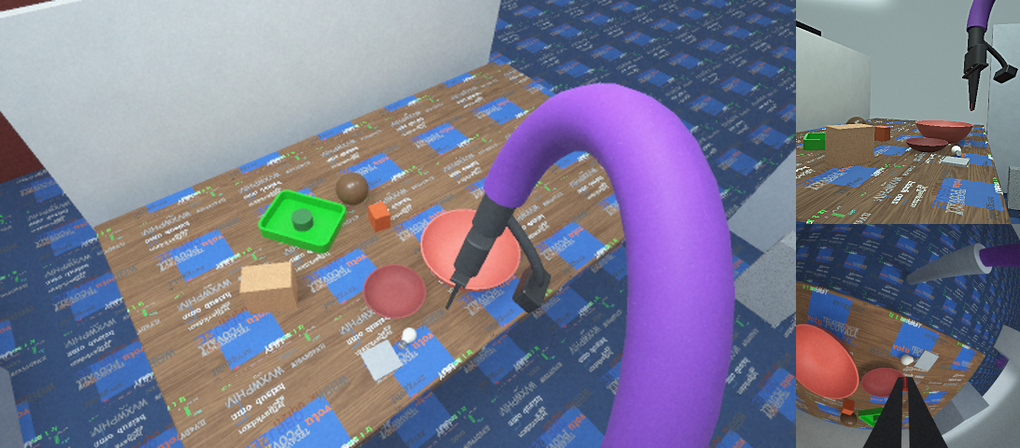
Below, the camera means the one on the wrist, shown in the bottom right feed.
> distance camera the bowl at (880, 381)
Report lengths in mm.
235 millimeters.
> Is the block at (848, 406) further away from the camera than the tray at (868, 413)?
No.
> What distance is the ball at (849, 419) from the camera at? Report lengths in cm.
22.0 centimeters.
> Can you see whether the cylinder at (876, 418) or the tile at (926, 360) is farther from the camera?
The cylinder.
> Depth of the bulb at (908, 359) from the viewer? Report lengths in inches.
8.2 inches.
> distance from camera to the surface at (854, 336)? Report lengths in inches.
7.1 inches.
